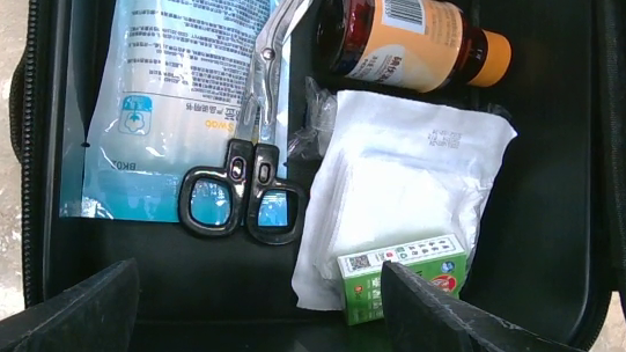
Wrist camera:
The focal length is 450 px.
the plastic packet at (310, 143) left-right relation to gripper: right
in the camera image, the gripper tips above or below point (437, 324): above
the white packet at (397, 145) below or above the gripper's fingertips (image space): above
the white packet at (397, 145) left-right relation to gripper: right
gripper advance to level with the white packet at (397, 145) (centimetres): 8
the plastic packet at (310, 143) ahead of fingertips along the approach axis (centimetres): 9
